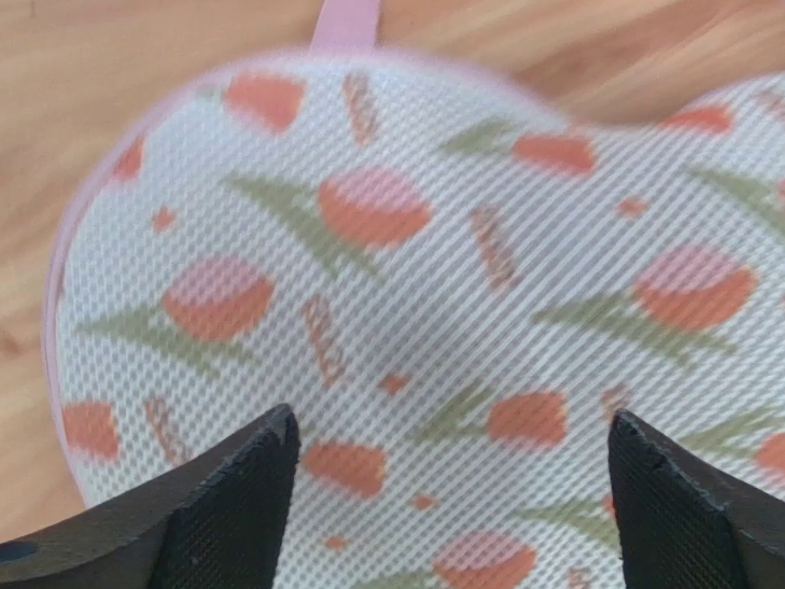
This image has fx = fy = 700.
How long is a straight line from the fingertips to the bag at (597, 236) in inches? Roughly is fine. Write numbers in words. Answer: three inches
